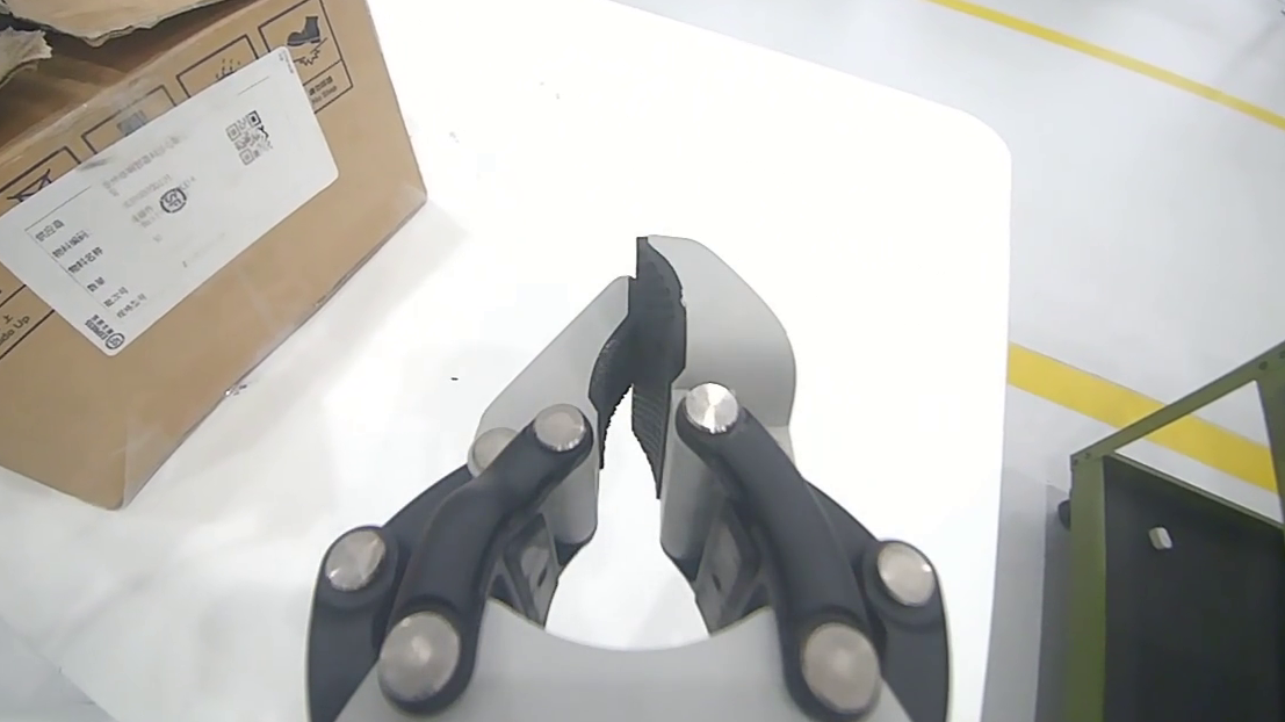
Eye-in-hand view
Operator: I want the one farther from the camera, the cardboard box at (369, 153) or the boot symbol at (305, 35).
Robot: cardboard box
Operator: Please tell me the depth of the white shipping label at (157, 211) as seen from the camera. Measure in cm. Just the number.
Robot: 21.6
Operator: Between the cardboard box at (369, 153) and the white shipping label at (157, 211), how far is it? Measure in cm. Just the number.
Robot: 11.0
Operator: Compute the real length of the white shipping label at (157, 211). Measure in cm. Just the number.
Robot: 12.7
